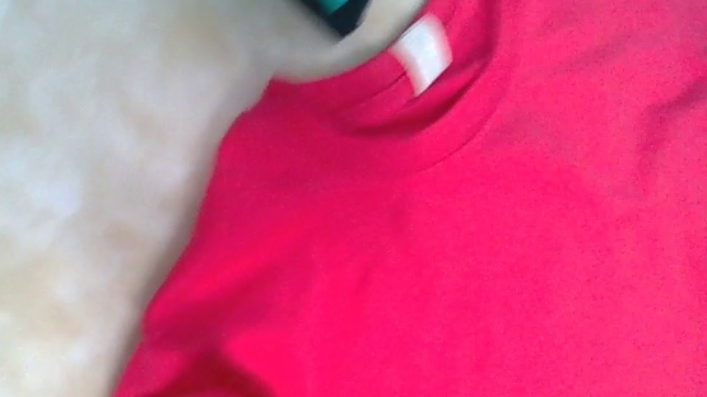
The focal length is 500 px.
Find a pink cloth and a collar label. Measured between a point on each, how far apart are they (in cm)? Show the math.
Pink cloth: pixel (452, 272), depth: about 25.2 cm
Collar label: pixel (421, 54), depth: about 25.4 cm
Difference across the image: about 11.2 cm
Depth difference = 25.4 - 25.2 = 0.2 cm
Straight-line distance = sqrt(difference across the image^2 + depth difference^2) = sqrt(11.2^2 + 0.2^2) = 11.2 cm
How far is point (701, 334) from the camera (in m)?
0.340
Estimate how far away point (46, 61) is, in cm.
18.7
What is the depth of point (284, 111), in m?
0.215
